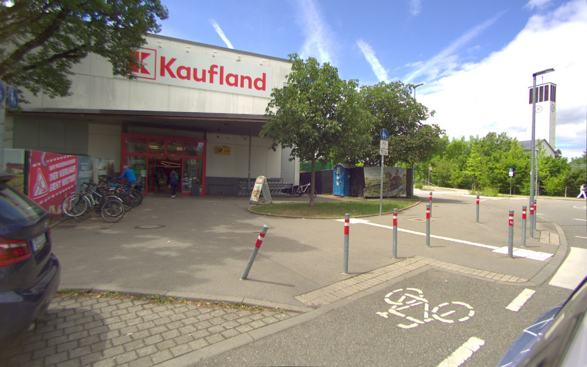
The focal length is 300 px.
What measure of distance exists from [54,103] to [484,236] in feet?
75.4

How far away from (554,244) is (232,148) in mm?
18973

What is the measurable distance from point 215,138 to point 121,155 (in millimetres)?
6239

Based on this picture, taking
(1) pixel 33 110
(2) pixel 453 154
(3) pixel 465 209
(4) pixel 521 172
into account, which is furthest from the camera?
(2) pixel 453 154

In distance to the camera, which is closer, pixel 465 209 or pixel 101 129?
pixel 465 209

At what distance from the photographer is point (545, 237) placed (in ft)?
25.7

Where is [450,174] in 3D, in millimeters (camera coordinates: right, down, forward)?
(24857, -803, 47001)

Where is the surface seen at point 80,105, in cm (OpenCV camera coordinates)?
(-1312, -449, 1907)

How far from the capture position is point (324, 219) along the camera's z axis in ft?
34.3

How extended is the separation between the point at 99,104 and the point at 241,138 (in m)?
9.32

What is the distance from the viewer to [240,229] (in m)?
8.35

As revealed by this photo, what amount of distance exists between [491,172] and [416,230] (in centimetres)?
3875

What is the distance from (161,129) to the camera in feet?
68.0

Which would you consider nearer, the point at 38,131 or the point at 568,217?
the point at 568,217

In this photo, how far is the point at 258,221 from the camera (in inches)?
381

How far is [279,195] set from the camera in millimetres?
19926

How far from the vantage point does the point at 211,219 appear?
10218 mm

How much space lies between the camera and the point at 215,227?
28.6 feet

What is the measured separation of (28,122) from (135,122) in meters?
6.02

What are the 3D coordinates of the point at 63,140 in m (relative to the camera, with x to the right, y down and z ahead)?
(-14.00, -2.34, 18.77)

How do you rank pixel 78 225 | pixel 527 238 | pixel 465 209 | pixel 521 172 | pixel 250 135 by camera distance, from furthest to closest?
pixel 521 172, pixel 250 135, pixel 465 209, pixel 78 225, pixel 527 238

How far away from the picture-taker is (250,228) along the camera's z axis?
8.58 m

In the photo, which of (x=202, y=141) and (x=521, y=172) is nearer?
(x=202, y=141)
